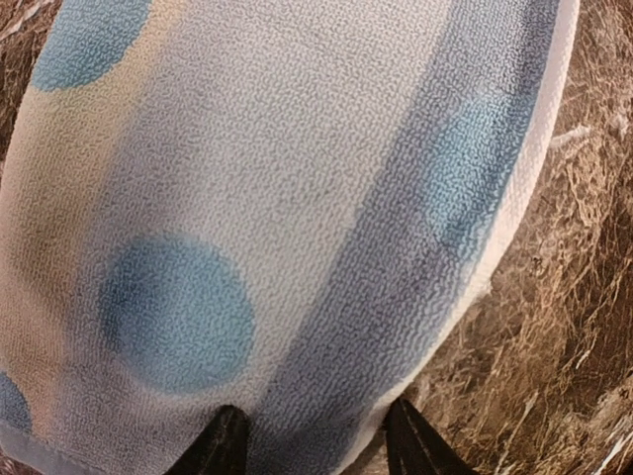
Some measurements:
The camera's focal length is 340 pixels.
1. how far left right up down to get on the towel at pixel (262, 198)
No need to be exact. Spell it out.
thirteen millimetres left and sixty-four millimetres up
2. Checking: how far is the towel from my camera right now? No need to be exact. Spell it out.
seventy-eight millimetres
